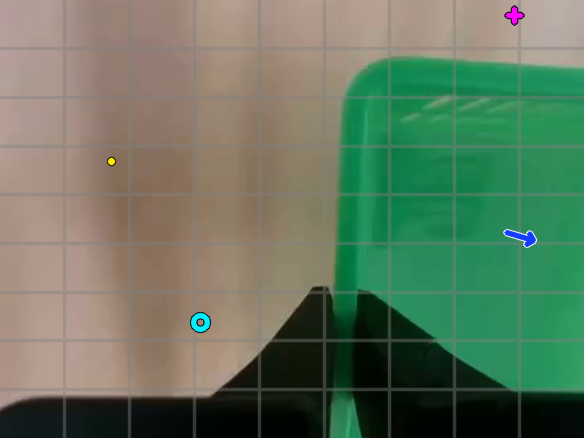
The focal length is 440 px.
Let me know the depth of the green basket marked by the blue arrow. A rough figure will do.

146 millimetres

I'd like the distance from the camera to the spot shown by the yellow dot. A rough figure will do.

131 millimetres

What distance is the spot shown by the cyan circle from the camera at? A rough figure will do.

148 millimetres

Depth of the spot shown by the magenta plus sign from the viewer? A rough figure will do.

133 millimetres

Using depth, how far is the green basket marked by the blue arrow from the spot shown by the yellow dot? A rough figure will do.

138 millimetres

